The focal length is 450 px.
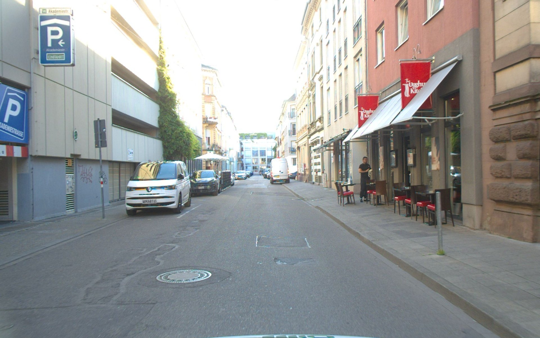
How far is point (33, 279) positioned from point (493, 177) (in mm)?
8723

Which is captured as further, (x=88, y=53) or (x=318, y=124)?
(x=318, y=124)

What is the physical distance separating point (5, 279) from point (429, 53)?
434 inches

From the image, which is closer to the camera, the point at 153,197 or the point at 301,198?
the point at 153,197

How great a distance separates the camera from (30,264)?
8.08 m

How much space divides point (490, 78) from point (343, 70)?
16089 mm

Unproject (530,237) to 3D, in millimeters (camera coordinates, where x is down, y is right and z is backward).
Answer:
(1193, 4490, -7980)

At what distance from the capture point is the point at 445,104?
11.8 m

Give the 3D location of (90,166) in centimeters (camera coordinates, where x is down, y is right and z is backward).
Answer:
(1, -767, -1890)

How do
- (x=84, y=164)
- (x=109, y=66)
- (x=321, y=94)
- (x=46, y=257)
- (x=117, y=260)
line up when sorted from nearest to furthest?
(x=117, y=260) → (x=46, y=257) → (x=84, y=164) → (x=109, y=66) → (x=321, y=94)

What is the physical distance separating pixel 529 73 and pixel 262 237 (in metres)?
6.26

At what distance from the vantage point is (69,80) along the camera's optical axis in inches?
656

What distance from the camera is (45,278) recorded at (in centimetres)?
682

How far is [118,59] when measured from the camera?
22.9 metres

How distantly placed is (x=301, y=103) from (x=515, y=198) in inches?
1663

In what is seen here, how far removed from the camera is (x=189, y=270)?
696cm

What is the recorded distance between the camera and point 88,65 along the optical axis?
1845 centimetres

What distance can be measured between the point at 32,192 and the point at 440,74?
12.3 metres

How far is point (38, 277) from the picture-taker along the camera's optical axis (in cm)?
697

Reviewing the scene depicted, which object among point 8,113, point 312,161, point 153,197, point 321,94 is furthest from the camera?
point 312,161

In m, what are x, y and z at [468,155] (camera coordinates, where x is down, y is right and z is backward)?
(-0.23, 4.38, -10.28)

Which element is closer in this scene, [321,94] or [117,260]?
[117,260]

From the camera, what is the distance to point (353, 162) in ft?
75.9
